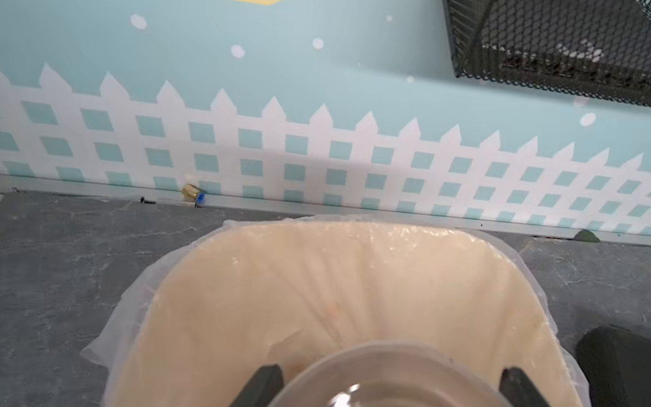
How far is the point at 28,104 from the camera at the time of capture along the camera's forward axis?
494 millimetres

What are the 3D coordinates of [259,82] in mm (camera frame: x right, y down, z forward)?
(-75, -135, 451)

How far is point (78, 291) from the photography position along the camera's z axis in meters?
0.47

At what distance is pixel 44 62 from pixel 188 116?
145 mm

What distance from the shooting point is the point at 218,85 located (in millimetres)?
458

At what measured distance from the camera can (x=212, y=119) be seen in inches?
19.36

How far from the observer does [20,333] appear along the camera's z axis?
441 millimetres

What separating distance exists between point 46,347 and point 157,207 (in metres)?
0.18

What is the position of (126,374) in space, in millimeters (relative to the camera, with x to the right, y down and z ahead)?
(-78, 64, 169)

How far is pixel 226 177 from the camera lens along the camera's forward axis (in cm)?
56.6

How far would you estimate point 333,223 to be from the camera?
224 mm

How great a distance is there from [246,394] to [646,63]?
30.3cm

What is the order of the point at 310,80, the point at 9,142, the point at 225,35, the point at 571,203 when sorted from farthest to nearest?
the point at 571,203
the point at 9,142
the point at 310,80
the point at 225,35

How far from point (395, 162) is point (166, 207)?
0.32 metres

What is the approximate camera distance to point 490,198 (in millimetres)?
576

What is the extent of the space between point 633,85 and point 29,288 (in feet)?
1.99

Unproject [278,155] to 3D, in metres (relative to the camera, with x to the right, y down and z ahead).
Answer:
(-0.061, -0.064, 0.531)

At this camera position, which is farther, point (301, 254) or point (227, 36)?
point (227, 36)

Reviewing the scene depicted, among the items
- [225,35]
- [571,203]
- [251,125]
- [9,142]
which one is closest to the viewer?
[225,35]

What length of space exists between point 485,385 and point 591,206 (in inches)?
25.91

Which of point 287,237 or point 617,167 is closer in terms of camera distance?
point 287,237

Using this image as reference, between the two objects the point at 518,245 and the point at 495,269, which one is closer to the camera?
the point at 495,269

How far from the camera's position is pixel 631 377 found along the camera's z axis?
0.38 metres
